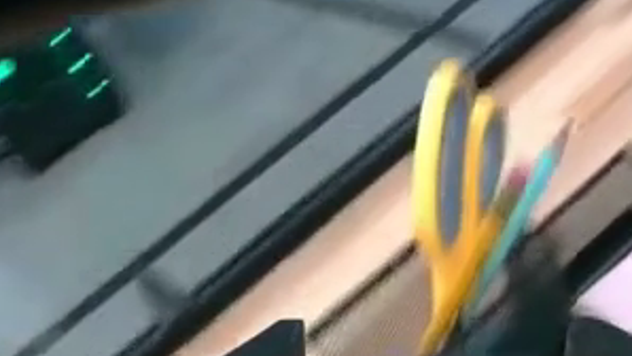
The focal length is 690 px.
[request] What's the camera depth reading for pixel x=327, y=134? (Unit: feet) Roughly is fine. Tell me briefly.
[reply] It's roughly 7 feet from the lens.
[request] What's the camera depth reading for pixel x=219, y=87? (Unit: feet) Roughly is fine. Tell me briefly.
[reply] It's roughly 9 feet from the lens.
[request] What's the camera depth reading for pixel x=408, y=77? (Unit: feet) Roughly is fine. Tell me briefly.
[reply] It's roughly 7 feet from the lens.
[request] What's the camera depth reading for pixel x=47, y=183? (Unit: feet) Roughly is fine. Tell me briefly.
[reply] It's roughly 9 feet from the lens.
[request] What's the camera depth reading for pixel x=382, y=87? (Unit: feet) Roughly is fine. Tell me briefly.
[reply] It's roughly 7 feet from the lens.
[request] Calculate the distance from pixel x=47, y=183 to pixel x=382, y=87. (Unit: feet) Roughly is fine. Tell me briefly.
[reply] They're about 4 feet apart.
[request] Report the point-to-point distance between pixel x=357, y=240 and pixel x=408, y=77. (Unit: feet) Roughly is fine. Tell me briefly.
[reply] Just about 6 feet.
